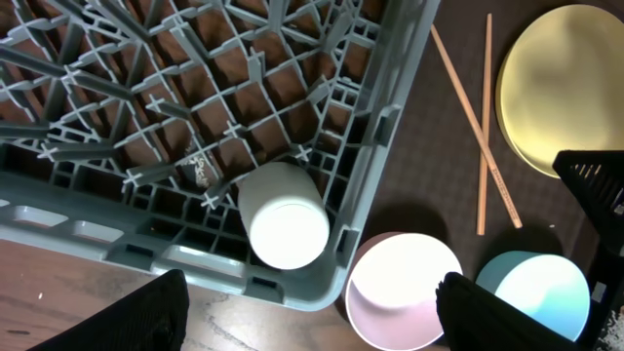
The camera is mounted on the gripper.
The arm's lateral step to align the jaws with the grey dish rack located at x=102, y=209 is 6.9 inches to the left.
The horizontal offset in the image from the tool tip to the yellow plate located at x=560, y=89 is 10.9 inches to the right.
The forward offset of the yellow plate located at x=560, y=89 from the gripper's fingertips along the approach axis is 11.5 inches.
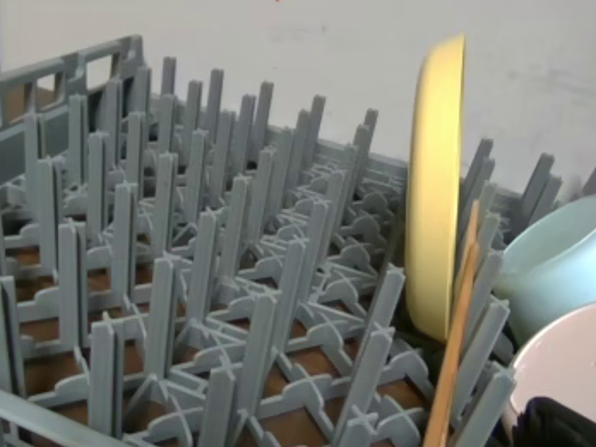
The arm's lateral step to align the jaws with the yellow plate located at x=435, y=125 is 3.3 inches to the right.
The forward offset of the yellow plate located at x=435, y=125 from the gripper's fingertips along the approach axis is 7.2 inches.
